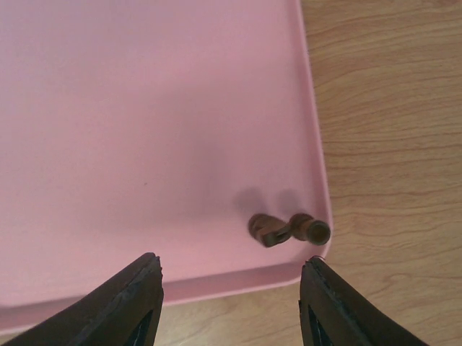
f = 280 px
fingers to the pink tray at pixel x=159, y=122 forward along the approach axis ... 10 cm.
the pink tray lateral side relative to the gripper ... Left.
